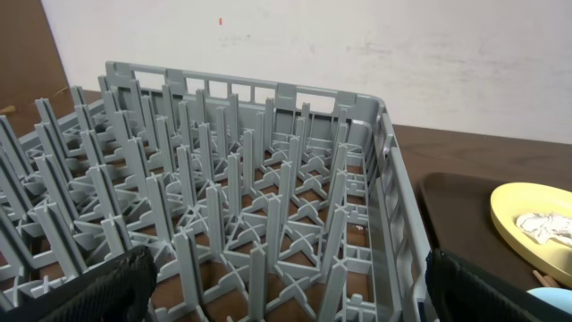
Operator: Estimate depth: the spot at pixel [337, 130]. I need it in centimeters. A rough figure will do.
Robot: 44 cm
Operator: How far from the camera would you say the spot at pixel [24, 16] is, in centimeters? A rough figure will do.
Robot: 54 cm
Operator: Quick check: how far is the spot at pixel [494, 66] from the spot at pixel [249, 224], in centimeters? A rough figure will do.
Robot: 54 cm
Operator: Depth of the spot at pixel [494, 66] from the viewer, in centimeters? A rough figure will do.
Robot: 53 cm
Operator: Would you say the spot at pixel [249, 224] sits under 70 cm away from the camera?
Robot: Yes
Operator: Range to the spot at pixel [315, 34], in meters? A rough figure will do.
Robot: 0.54 m
